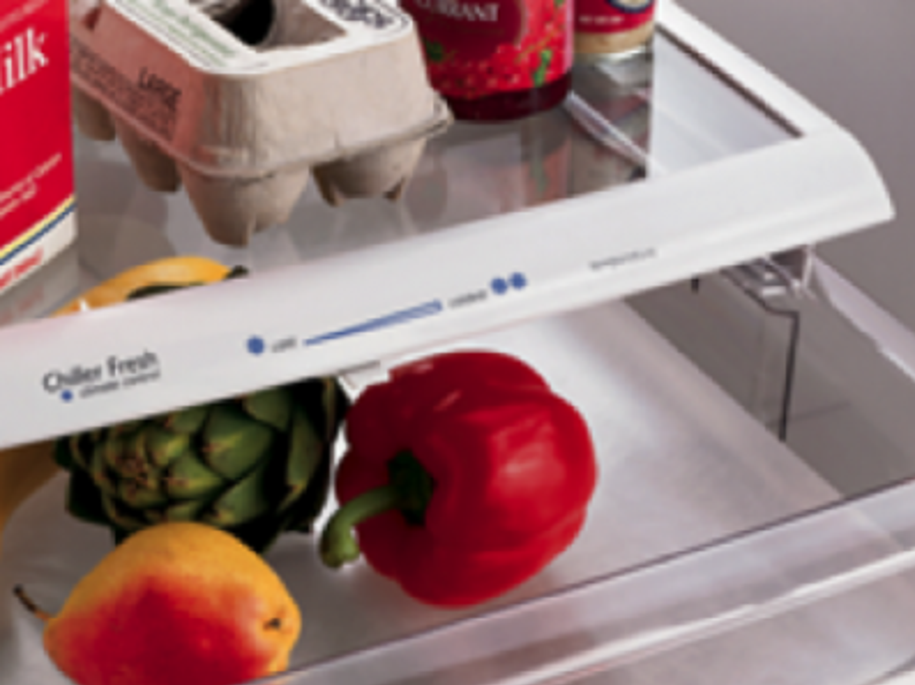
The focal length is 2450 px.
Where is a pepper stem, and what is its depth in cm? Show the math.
Location: (374, 503)
Opposite edges: (321, 554), (425, 469)
Size in the image = √((425 − 321)² + (554 − 469)²) = 134 px
True size ≈ 4.8 cm
Depth = focal length × true size / size in the image = 2450 × 4.8 / 134 = 87.8 cm
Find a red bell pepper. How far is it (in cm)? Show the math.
Location: (462, 478)
Opposite edges: (323, 547), (581, 418)
Size in the image = √((581 − 323)² + (547 − 418)²) = 288 px
True size ≈ 10.3 cm
Depth = focal length × true size / size in the image = 2450 × 10.3 / 288 = 87.6 cm
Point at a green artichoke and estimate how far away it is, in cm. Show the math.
Location: (213, 464)
Opposite edges: (70, 487), (333, 446)
Size in the image = √((333 − 70)² + (487 − 446)²) = 266 px
True size ≈ 9.2 cm
Depth = focal length × true size / size in the image = 2450 × 9.2 / 266 = 84.7 cm
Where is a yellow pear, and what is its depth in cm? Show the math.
Location: (174, 621)
Opposite edges: (44, 640), (296, 605)
Size in the image = √((296 − 44)² + (640 − 605)²) = 254 px
True size ≈ 8.4 cm
Depth = focal length × true size / size in the image = 2450 × 8.4 / 254 = 81.0 cm
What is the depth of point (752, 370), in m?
0.983
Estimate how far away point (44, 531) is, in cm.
90.1
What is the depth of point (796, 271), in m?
0.953
